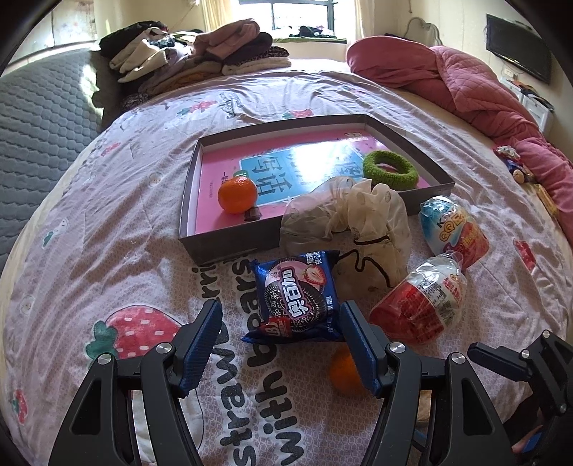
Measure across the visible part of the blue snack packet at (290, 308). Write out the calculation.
Real span ≈ 5.5 cm
Edges: (289, 257), (292, 341)
Span in pixels = √((292 − 289)² + (341 − 257)²) = 84 px
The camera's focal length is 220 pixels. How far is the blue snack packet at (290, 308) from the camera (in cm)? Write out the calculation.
Depth = focal length × real span / span in pixels = 220 × 5.5 / 84 = 14.4 cm
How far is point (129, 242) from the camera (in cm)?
21.3
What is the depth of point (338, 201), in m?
0.145
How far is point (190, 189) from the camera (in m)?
0.232
